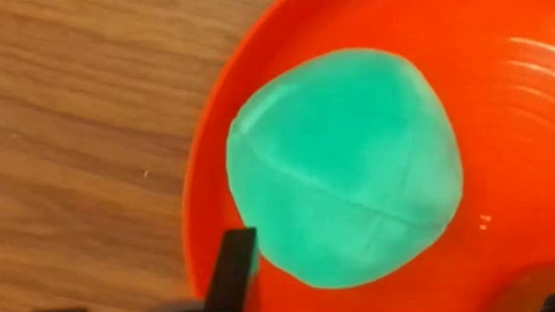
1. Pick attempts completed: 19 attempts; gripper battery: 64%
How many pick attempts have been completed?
19 pick attempts have been completed.
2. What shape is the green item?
It is roughly round, with slightly flattened sides.
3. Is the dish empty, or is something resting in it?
It isn't empty; something is resting in it.
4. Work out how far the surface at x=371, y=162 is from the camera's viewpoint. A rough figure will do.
7 inches or so.
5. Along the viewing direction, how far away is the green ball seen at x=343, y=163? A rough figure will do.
Depth: 7 inches.
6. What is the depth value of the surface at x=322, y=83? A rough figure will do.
Close to 7 inches.
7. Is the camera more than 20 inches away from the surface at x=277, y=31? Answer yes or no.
no
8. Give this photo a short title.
Soft object on a dish
